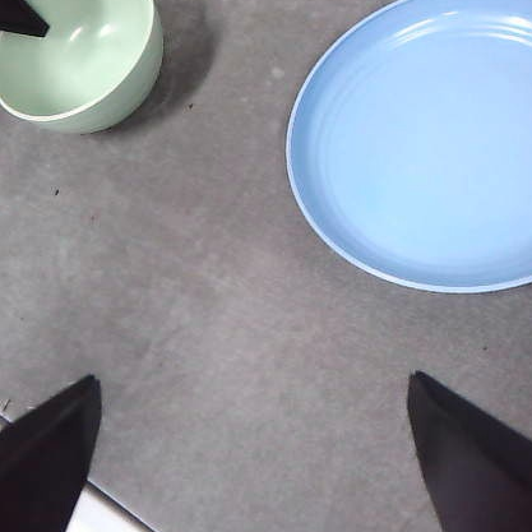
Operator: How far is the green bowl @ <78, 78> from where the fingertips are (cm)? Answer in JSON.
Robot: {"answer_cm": 40.3}
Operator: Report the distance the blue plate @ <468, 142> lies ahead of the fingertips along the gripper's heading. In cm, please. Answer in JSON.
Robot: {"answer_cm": 24.3}
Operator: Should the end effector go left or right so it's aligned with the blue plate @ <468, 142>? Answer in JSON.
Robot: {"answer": "right"}
